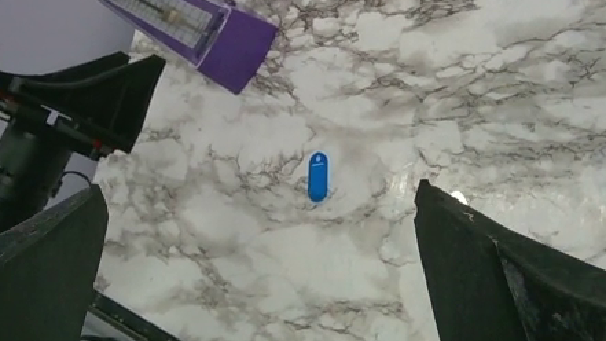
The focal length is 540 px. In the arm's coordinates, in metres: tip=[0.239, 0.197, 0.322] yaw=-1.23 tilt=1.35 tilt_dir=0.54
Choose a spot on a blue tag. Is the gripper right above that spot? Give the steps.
Blue tag: pixel (319, 165)
Where the gripper would land: (569, 292)
Error right in the image ≈ -0.201 m
Error up in the image ≈ 0.137 m
Image right, in the arm's axes = (cos(yaw), sin(yaw)) = (cos(-1.23), sin(-1.23)) = (0.334, -0.942)
Image up, in the arm's axes = (-sin(yaw), cos(yaw)) = (0.942, 0.334)
Move = error right × image right + error up × image up = -0.201 × (0.334, -0.942) + 0.137 × (0.942, 0.334) = (0.062, 0.235) m
Target = tip + move = (0.239, 0.197) + (0.062, 0.235) = (0.301, 0.432) m
Length of the move = √(0.062² + 0.235²) = 0.243 m
Lined up (within 0.02 m)? 0.243 ≥ 0.02, so no
